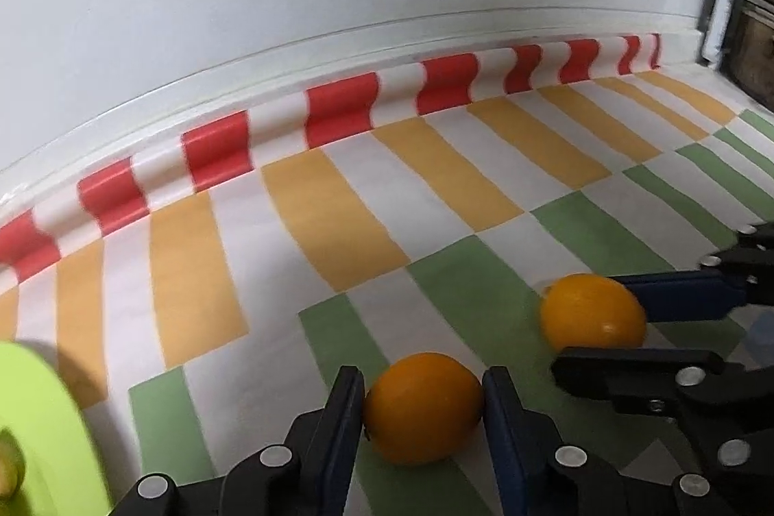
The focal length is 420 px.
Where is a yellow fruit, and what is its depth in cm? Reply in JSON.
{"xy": [421, 410], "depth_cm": 10.5}
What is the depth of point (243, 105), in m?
0.20
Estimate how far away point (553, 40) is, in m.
0.28
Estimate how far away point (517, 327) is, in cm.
15.5
